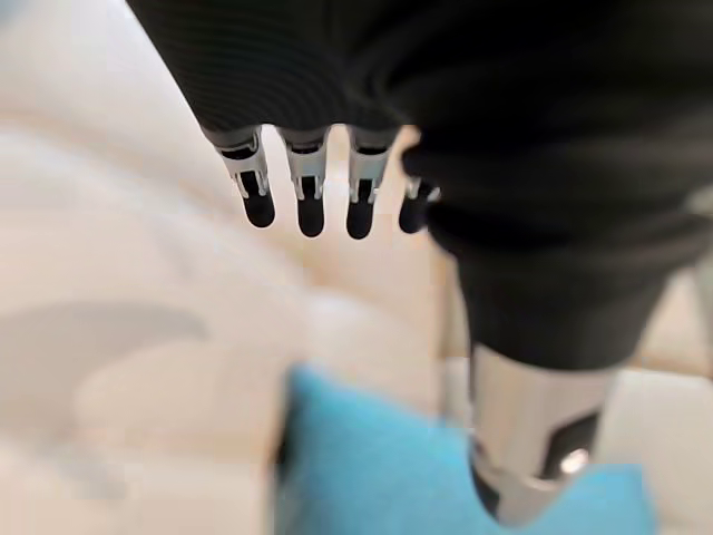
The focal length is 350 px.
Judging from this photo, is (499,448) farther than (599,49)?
Yes

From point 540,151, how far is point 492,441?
0.199ft

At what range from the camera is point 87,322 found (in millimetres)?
178

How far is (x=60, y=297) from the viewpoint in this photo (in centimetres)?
17.5

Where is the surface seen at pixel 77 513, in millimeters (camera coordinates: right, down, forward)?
(-131, 103, 158)

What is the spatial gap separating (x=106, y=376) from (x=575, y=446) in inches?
8.05

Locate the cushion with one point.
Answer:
[368, 473]

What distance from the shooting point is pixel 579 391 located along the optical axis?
0.207 ft

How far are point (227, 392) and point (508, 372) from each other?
0.197 metres

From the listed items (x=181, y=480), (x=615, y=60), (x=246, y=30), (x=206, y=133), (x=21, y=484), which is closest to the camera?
(x=615, y=60)

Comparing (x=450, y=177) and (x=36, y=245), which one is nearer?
(x=450, y=177)

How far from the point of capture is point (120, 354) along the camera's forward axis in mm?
184

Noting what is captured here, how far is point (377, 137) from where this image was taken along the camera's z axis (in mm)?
113

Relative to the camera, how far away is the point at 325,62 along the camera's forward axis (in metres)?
0.067

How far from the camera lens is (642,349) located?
1.670ft

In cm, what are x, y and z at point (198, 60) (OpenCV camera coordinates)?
(-3.3, -4.6, 7.1)

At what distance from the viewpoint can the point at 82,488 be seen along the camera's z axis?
0.162 meters

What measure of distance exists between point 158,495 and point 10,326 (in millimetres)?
109
